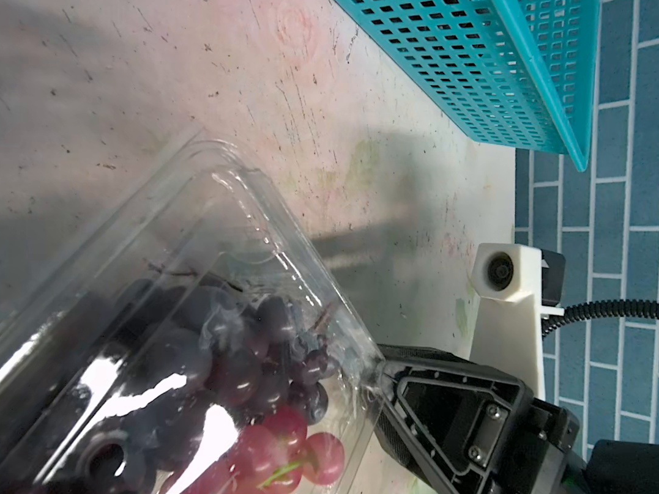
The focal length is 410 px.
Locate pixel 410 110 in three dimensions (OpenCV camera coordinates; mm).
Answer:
(66, -101, 329)

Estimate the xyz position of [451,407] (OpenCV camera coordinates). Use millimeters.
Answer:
(61, 75, 199)

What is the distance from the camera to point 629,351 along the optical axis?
559mm

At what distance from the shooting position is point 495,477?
7.36 inches

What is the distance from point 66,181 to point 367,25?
0.20 metres

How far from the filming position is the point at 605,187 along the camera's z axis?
555 mm

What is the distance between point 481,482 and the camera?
0.597ft

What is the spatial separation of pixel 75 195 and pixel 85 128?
0.02 metres

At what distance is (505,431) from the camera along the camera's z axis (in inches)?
7.39

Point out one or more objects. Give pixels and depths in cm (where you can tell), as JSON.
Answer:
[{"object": "basket", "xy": [459, 26], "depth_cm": 23.1}, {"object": "filled container", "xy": [237, 211]}]

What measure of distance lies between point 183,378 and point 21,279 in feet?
0.21

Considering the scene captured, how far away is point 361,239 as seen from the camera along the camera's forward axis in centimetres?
28.4

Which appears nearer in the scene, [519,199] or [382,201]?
[382,201]

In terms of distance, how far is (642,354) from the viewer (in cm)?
55.0

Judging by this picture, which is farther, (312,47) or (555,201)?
(555,201)

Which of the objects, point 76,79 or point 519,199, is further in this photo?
point 519,199

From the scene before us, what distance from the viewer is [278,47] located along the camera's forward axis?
221mm

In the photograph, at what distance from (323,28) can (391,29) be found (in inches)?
1.72
